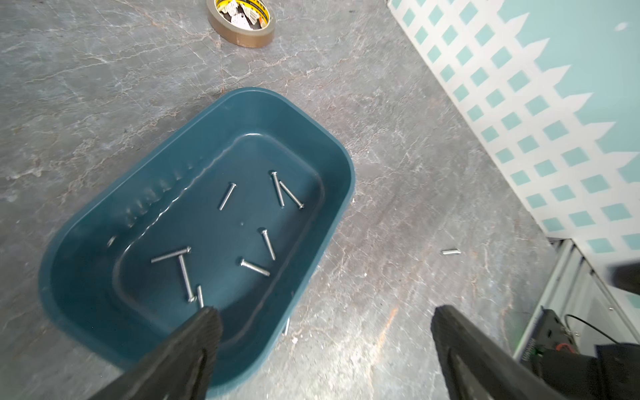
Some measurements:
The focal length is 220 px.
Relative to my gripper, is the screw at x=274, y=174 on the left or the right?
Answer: Left.
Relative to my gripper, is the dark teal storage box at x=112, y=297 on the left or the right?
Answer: Left.
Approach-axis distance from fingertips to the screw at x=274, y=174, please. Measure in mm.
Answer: 198 mm.
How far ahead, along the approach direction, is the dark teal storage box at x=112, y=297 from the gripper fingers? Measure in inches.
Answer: 2.6 in.
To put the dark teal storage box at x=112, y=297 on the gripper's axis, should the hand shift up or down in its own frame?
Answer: Down.
